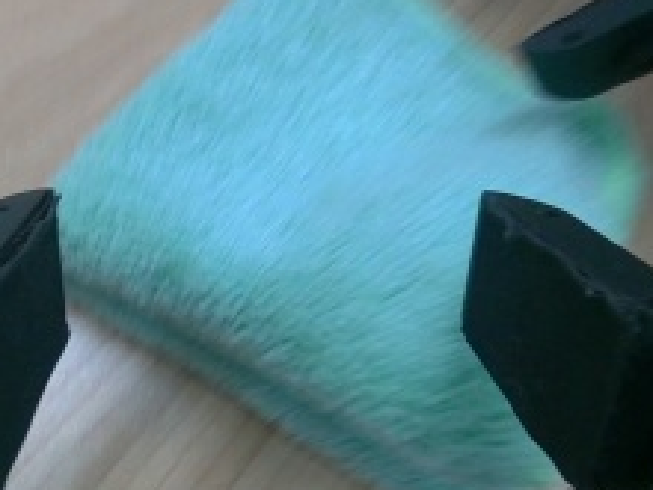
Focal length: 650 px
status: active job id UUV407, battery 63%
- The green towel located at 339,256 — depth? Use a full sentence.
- From where the picture was taken, the green towel located at 339,256 is about 6.0 inches away.
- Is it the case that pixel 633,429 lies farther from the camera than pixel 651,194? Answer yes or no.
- no
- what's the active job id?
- it's UUV407
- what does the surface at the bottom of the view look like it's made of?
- light wood, or something wood-grained
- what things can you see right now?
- a fuzzy blue-green cloth on a wooden-looking surface, with dark gripper fingers at the sides and another dark object at the top right.
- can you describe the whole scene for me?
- a soft, fuzzy blue-green cloth lies across a pale wood-grained surface and fills most of the view. dark gripper fingers poke in from the left and right, and there's another dark piece near the top right. the picture is a bit blurry.
